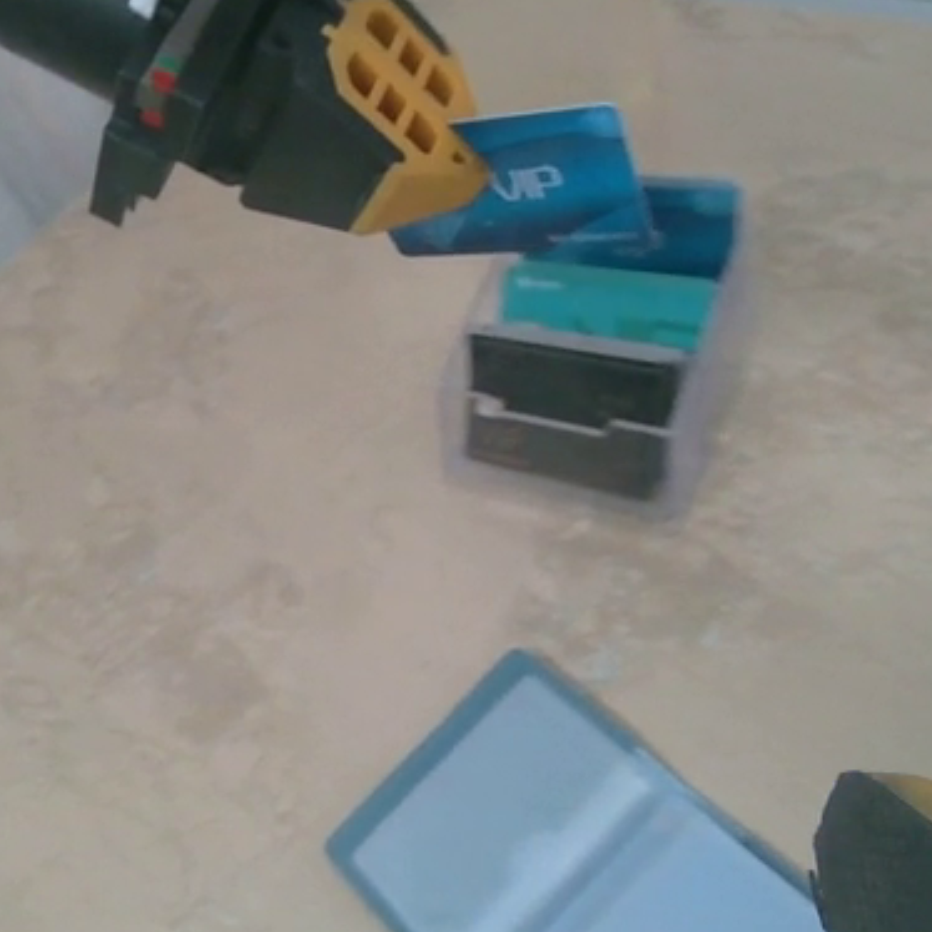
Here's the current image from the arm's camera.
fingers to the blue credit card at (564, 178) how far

228mm

